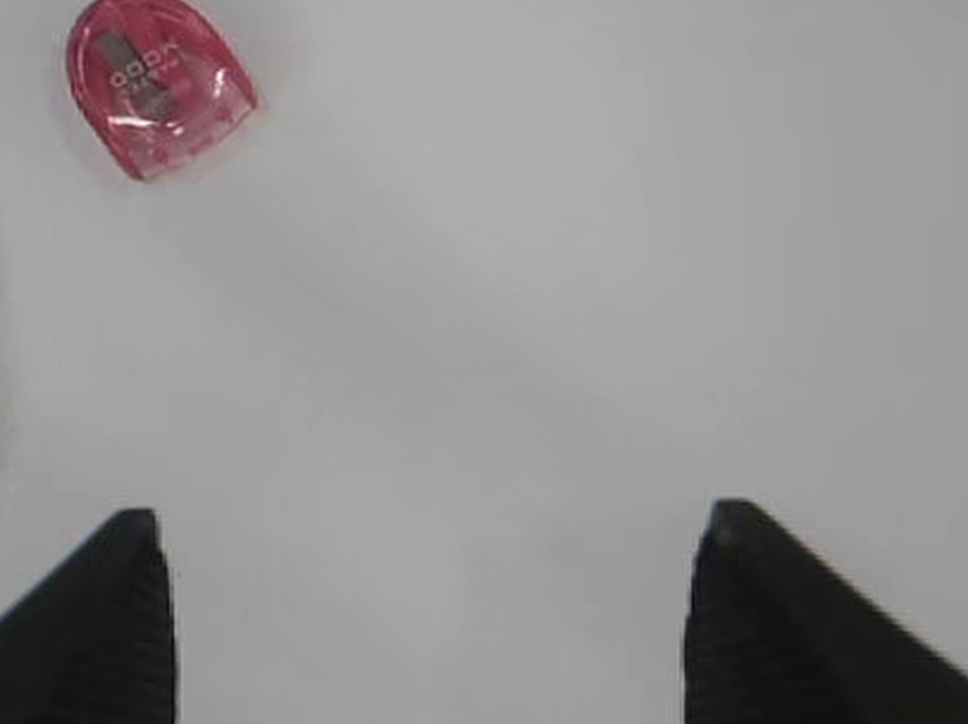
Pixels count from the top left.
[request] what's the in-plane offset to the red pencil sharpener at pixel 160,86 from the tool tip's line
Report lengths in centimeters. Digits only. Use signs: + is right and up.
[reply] -5.9, 0.4
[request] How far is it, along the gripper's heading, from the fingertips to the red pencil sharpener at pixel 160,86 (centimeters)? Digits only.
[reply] 17.2
